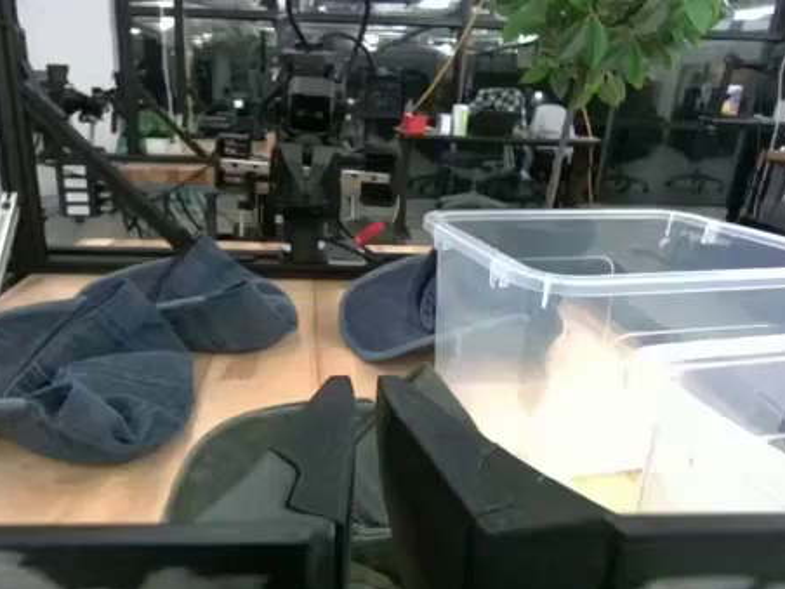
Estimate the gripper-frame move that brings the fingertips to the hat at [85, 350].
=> 7.8 inches to the left, 5.1 inches down and 12.5 inches forward
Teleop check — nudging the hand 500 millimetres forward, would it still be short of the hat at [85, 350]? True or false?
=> false
